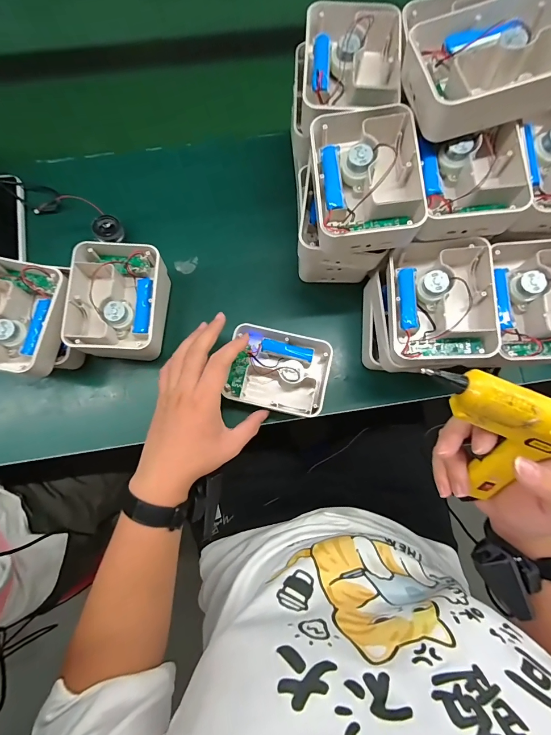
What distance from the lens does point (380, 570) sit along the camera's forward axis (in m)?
0.377

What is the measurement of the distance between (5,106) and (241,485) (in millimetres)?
801

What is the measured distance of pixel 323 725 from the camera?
19.8 cm

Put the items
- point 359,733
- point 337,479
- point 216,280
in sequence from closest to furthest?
1. point 359,733
2. point 216,280
3. point 337,479

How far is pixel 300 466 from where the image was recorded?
0.612m

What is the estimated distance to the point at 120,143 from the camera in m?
0.515

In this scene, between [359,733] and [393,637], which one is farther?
[393,637]

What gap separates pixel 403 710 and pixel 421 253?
38.2 cm

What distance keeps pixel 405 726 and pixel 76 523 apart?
55.4 centimetres

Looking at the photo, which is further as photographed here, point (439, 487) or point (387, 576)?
point (387, 576)

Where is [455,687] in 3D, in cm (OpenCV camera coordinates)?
(12.0, 21.4, 21.8)

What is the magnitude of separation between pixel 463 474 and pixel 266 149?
570 mm

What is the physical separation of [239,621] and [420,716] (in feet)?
0.510

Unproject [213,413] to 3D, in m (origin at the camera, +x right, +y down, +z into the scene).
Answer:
(-0.067, 0.050, 0.349)

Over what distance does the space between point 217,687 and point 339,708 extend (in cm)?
8.9

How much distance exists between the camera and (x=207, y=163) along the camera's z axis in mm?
557

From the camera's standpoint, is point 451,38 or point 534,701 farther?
point 451,38

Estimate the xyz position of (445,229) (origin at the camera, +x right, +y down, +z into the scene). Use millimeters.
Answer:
(170, -138, 326)

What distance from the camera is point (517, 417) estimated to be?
235mm

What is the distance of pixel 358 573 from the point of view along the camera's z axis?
1.219 feet

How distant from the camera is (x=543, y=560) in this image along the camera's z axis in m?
0.302

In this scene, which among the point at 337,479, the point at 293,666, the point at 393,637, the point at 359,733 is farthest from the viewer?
the point at 337,479

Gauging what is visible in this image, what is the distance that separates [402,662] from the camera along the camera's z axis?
24.3cm
